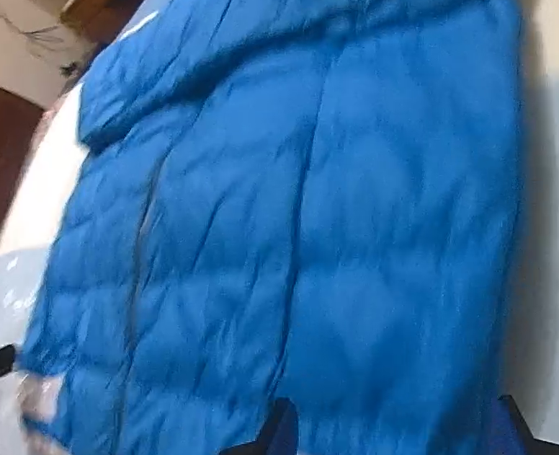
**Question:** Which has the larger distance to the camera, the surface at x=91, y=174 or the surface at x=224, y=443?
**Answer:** the surface at x=91, y=174

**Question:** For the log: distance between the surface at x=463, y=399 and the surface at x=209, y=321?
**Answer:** 13.8 centimeters

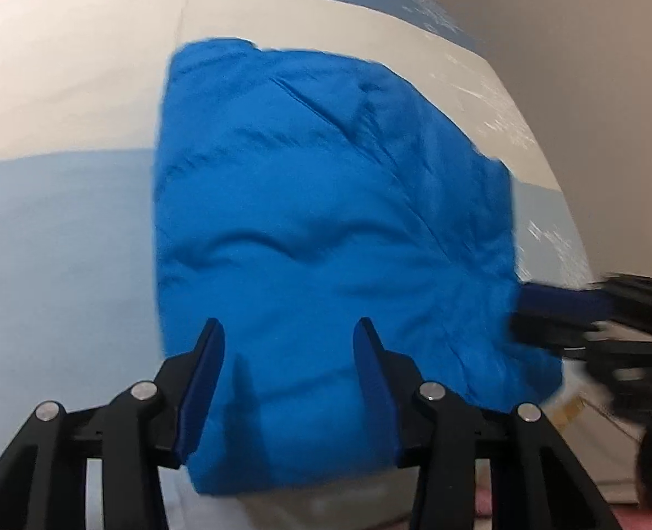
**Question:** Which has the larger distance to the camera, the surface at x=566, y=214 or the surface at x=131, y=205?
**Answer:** the surface at x=566, y=214

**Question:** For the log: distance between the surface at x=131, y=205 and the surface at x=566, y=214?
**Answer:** 63.8 centimeters

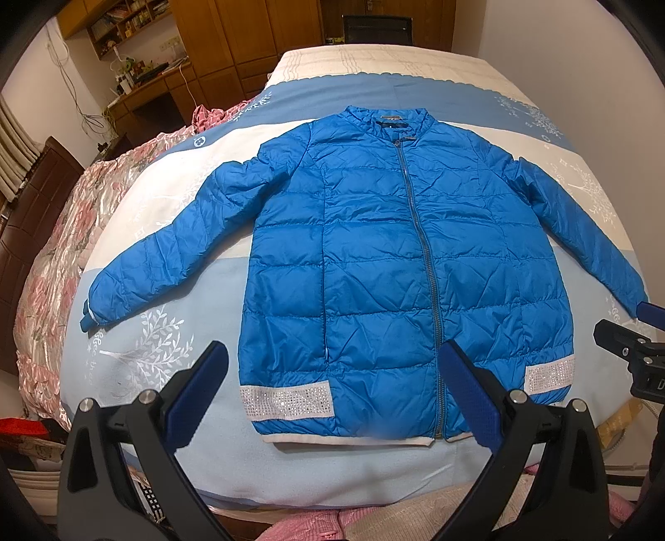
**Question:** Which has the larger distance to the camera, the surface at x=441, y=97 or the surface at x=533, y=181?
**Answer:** the surface at x=441, y=97

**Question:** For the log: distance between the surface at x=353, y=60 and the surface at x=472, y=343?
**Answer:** 97.1 centimeters

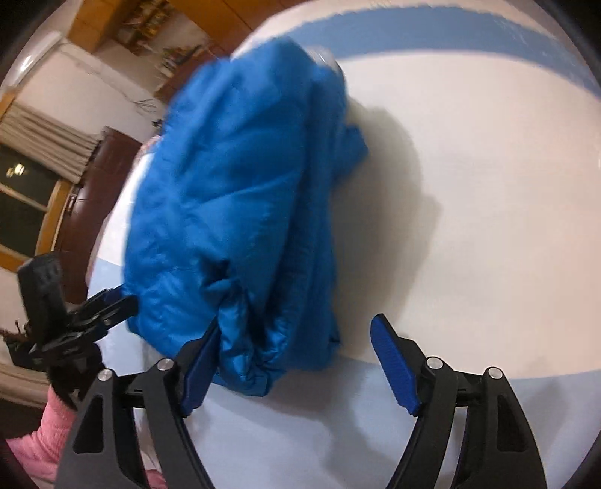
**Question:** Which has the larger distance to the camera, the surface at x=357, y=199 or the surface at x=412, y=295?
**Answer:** the surface at x=357, y=199

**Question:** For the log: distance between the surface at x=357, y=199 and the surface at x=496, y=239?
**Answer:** 12.6 centimeters

